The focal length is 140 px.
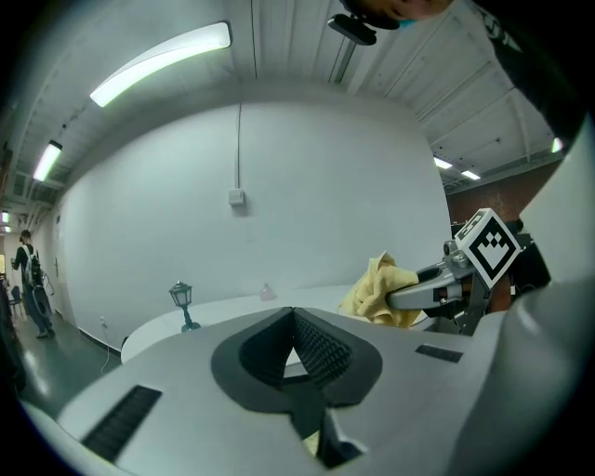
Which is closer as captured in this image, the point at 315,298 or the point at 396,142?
the point at 315,298

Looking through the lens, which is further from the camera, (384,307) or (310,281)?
(310,281)

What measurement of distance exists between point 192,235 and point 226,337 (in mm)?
928

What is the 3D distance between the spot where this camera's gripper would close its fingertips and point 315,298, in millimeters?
624

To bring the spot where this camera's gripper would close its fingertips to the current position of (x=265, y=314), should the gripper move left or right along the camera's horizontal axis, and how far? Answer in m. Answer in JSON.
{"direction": "left", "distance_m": 0.029}

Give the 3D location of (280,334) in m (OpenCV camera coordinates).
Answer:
(-0.010, 0.068, 0.087)

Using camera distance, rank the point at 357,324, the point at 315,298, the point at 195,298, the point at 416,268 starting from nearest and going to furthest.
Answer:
the point at 357,324
the point at 315,298
the point at 195,298
the point at 416,268

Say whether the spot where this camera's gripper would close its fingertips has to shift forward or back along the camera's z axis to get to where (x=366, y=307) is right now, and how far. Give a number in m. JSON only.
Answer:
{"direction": "forward", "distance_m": 0.062}

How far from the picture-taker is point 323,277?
837 millimetres

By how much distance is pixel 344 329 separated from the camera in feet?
0.23

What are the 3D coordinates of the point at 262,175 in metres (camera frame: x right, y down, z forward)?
(-0.199, -0.396, 0.834)

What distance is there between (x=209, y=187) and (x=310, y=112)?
3.174 feet

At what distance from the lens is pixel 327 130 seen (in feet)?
2.97

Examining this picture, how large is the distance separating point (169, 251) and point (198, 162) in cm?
63.8

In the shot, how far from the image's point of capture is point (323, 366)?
0.217 ft

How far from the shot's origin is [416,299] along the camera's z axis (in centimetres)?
13.6

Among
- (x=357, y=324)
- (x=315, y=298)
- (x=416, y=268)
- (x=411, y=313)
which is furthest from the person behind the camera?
(x=416, y=268)

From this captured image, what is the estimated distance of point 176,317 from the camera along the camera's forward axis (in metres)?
0.49

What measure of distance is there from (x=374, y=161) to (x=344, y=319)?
4.020ft

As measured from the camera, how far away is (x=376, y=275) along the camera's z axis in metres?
0.18

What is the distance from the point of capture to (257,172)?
0.83 meters

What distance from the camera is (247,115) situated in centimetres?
85.0

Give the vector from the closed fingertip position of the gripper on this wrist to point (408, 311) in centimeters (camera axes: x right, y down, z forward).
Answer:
(15.4, 5.2, 4.1)

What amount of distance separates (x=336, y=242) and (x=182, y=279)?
3.328 feet

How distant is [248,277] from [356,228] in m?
0.75

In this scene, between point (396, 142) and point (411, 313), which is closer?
point (411, 313)

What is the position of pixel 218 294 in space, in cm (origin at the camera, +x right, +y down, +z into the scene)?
(-45.9, 34.7, 76.6)
